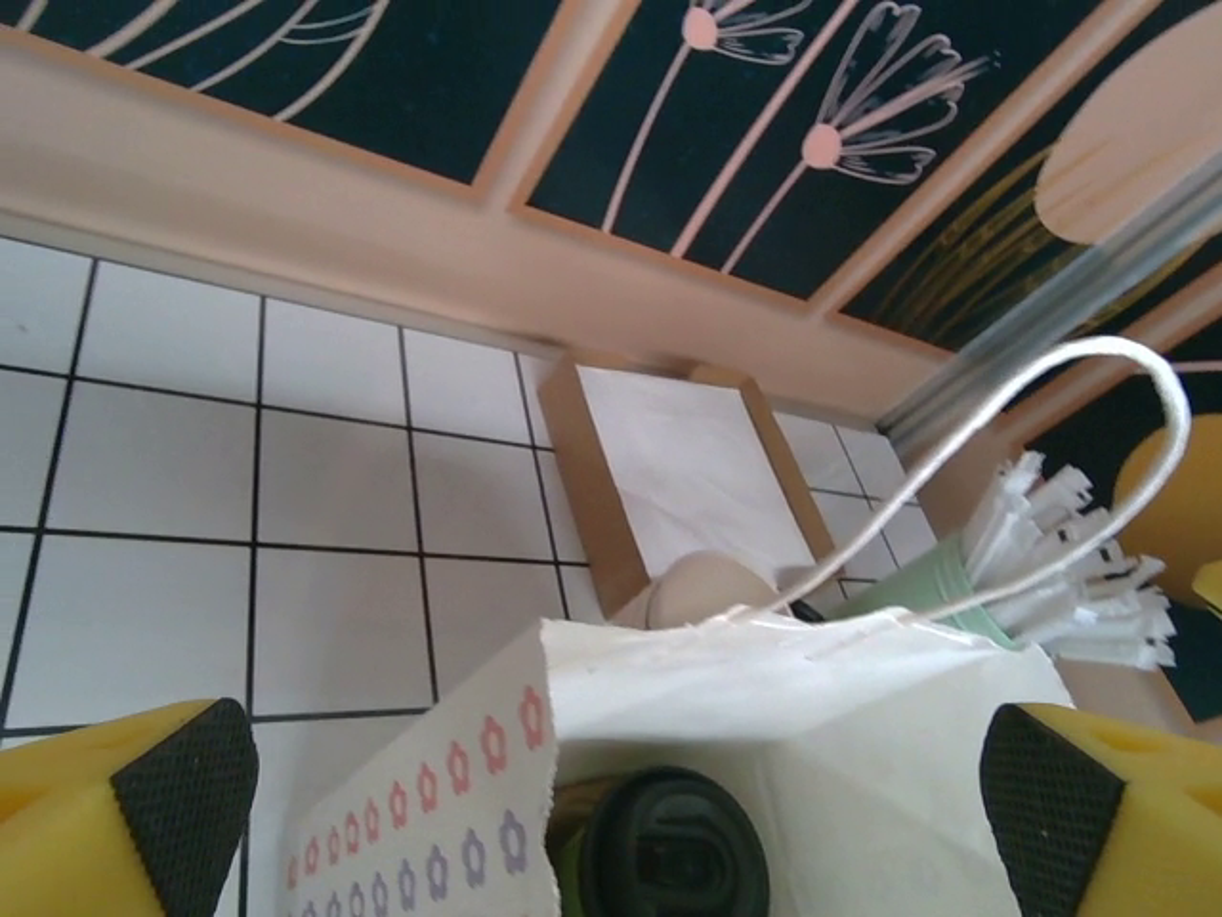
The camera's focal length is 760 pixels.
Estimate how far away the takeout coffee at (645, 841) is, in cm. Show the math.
Real size ≈ 8.7 cm
Edge pixels: (564, 841), (758, 841)
Size in the image = 758 − 564 = 194 px
Depth = focal length × real size ÷ size in the image = 760 × 8.7 ÷ 194 = 34.1 cm
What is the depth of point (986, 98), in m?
0.576
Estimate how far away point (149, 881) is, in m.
0.076
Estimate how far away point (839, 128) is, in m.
0.571
